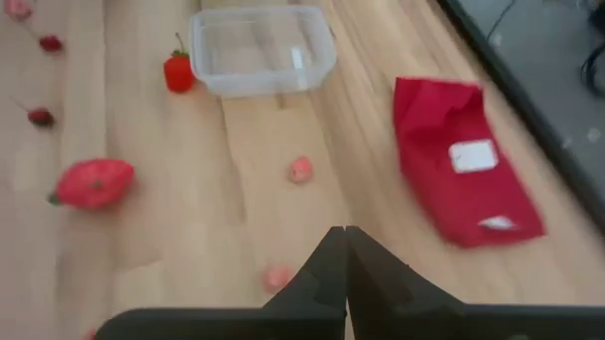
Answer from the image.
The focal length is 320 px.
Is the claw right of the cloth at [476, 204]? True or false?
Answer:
False
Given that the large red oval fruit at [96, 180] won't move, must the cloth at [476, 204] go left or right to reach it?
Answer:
Left
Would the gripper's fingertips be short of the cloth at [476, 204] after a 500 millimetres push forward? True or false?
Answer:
False
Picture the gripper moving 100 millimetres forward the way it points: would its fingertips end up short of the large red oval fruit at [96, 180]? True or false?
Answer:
True
